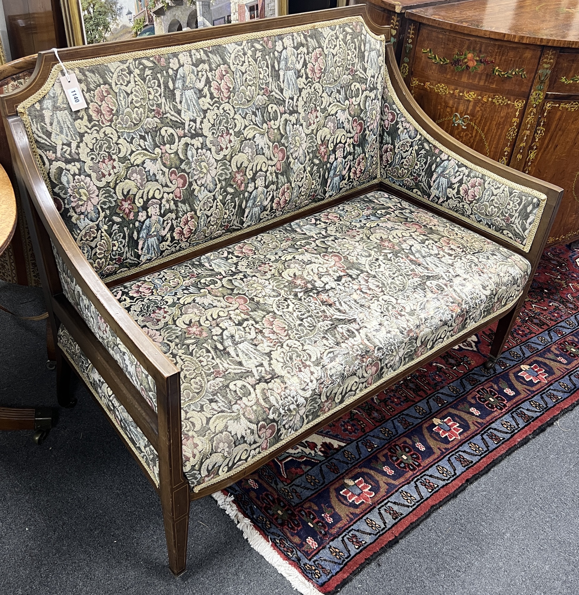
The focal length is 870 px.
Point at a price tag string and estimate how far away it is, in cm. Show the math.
Position in the image: (61, 64)
Edges: (53, 47), (69, 81)
Apparent span = sqrt((69 - 53)**2 + (81 - 47)**2) = 38 px
Actual span ~ 9.2 cm
Distance from the camera = focal length * actual span / apparent span = 870 * 9.2 / 38 = 210.6 cm
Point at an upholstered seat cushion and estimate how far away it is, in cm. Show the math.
Position in the image: (312, 319)
Edges: (182, 376), (497, 245)
Apparent span = sqrt((497 - 182)**2 + (376 - 245)**2) = 341 px
Actual span ~ 92.8 cm
Distance from the camera = focal length * actual span / apparent span = 870 * 92.8 / 341 = 236.8 cm
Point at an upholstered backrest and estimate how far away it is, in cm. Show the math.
Position in the image: (209, 138)
Edges: (48, 182), (381, 87)
Apparent span = sqrt((381 - 48)**2 + (182 - 87)**2) = 346 px
Actual span ~ 95.9 cm
Distance from the camera = focal length * actual span / apparent span = 870 * 95.9 / 346 = 241.1 cm
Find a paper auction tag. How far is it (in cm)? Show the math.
Position in the image: (73, 92)
Edges: (68, 74), (79, 109)
Apparent span = sqrt((79 - 68)**2 + (109 - 74)**2) = 37 px
Actual span ~ 9.1 cm
Distance from the camera = focal length * actual span / apparent span = 870 * 9.1 / 37 = 214.0 cm
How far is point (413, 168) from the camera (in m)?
2.886
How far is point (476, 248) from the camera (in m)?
2.665
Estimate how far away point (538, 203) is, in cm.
257.8
